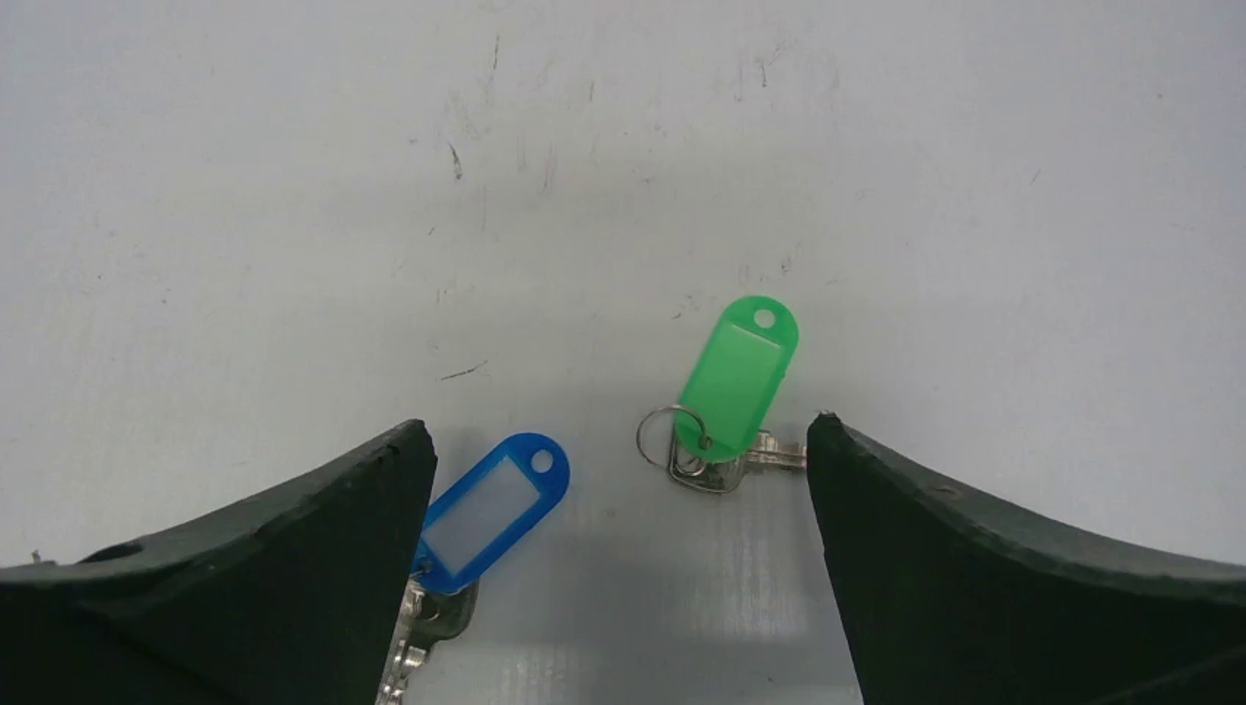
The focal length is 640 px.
To drag the green tag @ [745, 356] away from the blue-tagged key @ [512, 488], should I pull it rightward in the picture? Answer in JSON.
Answer:
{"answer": "yes"}
Suppose a light puff of air blows the blue-tagged key @ [512, 488] slightly toward the camera's right. Do the blue-tagged key @ [512, 488] and the green tag @ [745, 356] end up further apart or closer together? Answer in JSON.
Answer:
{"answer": "closer together"}
